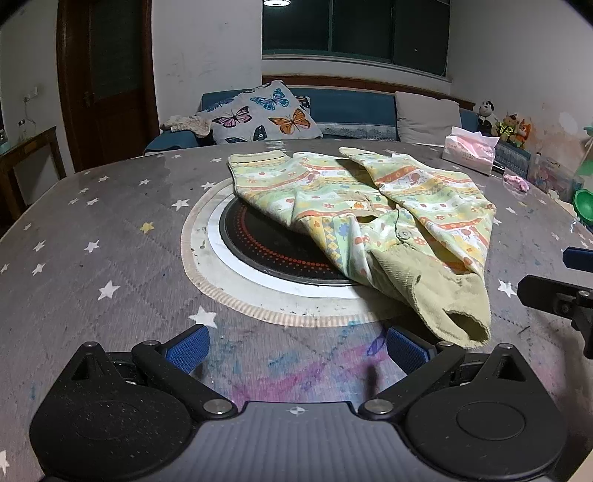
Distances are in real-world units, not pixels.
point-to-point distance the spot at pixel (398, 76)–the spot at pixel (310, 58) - 90.4 cm
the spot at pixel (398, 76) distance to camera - 213.2 cm
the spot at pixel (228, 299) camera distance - 20.8 cm
